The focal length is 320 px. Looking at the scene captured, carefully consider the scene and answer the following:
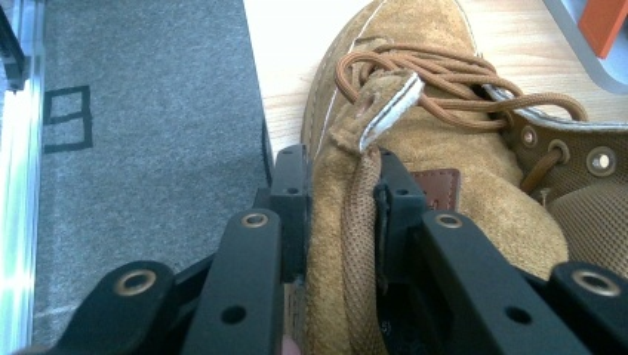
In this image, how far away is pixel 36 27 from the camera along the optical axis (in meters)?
0.904

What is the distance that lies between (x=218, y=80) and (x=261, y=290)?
3.213ft

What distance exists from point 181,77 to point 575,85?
0.924 m

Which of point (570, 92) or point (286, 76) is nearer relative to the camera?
point (286, 76)

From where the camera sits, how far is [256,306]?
5.3 cm

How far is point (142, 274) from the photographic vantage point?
0.061 meters

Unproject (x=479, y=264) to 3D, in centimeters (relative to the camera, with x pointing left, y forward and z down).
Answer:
(-3.2, 6.1, 1.7)

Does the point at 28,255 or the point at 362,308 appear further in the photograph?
the point at 28,255

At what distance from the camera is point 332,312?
7.9 cm

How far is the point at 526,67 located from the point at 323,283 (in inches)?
11.64

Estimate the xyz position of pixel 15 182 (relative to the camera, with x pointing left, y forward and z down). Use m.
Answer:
(0.704, 0.753, 0.012)

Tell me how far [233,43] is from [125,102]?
0.360 metres

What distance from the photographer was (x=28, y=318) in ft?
2.303

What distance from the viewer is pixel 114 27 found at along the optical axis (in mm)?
961

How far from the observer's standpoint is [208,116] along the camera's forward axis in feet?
2.974

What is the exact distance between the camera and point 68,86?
2.904 feet

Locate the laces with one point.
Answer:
(436, 70)

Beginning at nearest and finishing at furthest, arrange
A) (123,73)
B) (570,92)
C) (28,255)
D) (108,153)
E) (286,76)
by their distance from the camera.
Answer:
1. (286,76)
2. (570,92)
3. (28,255)
4. (108,153)
5. (123,73)
